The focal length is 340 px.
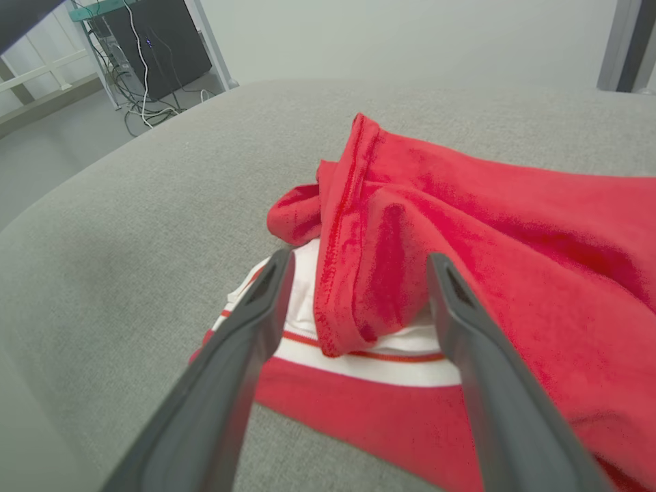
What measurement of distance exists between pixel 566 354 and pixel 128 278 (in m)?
0.276

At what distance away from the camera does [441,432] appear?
12.6cm

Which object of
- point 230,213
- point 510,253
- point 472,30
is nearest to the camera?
point 510,253

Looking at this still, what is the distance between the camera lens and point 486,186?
170 mm

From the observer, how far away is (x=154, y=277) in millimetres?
251

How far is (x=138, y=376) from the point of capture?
0.202 m

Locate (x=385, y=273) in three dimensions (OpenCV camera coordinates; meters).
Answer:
(0.024, 0.012, 0.141)

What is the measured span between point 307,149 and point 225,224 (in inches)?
4.30

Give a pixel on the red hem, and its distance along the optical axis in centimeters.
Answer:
(338,273), 15.1 centimeters

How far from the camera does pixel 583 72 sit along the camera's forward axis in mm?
540

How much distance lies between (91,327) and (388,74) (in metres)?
0.767

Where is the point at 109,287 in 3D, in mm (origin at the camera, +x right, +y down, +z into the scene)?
(-161, 31, 263)

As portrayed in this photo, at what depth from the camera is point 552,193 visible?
16.3cm

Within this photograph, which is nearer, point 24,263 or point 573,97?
point 573,97

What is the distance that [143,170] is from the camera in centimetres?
37.0

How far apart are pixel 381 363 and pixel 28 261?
355 mm

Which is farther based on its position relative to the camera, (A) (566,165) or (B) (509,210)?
(A) (566,165)

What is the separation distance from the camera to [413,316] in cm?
14.4
